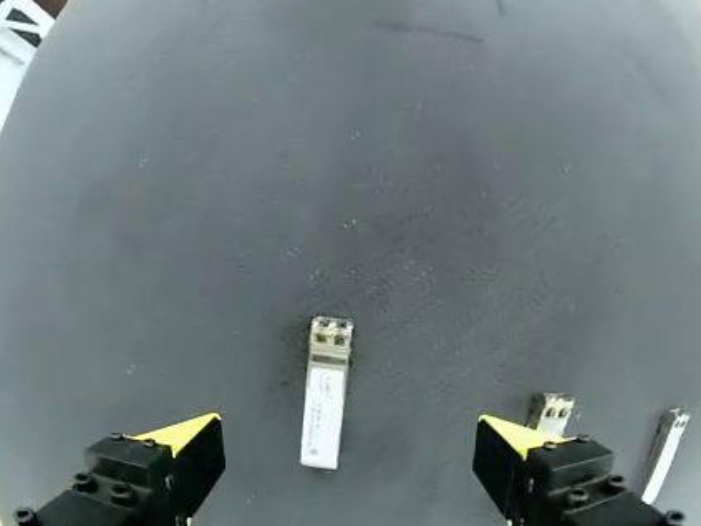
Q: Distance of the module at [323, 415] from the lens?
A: Approx. 11.8 centimetres
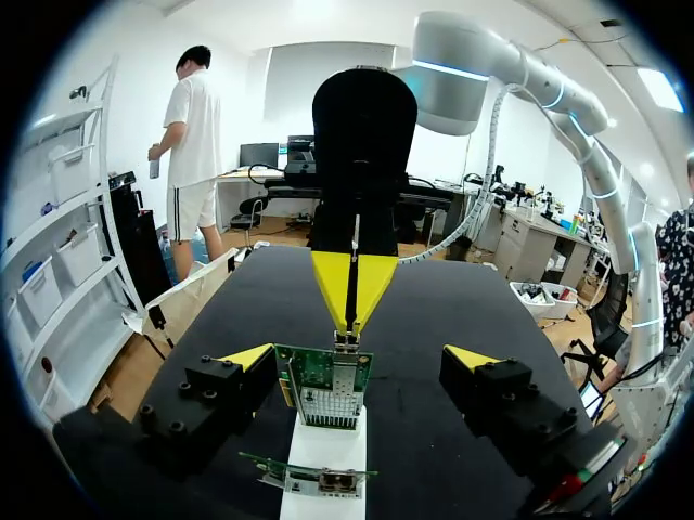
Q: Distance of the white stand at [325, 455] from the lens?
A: Approx. 17.3 centimetres
